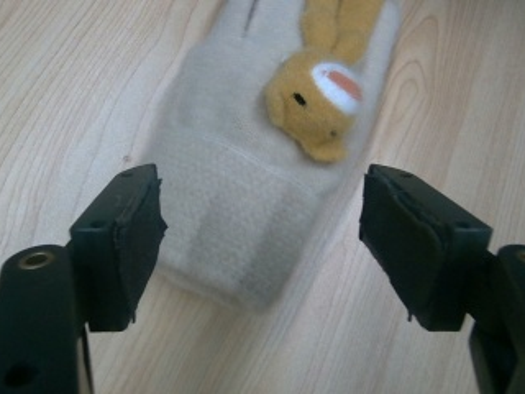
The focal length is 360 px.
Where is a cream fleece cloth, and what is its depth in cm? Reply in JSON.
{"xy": [246, 192], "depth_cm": 15.0}
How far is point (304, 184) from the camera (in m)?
0.154
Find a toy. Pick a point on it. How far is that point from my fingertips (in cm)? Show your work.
Where the fingertips would meet: pixel (253, 181), depth ~ 10.8 cm
Toy: pixel (314, 94), depth ~ 13.3 cm
Forward = object depth - fingertip depth = 13.3 - 10.8 = 2.5 cm
Right of the fingertips ~ 2.4 cm
Down from the fingertips ~ -3.4 cm
Straight-line distance = sqrt(forward**2 + right**2 + down**2) = sqrt(2.5**2 + 2.4**2 + (-3.4)**2) = 4.9 cm
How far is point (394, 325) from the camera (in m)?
0.165
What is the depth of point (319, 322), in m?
0.162
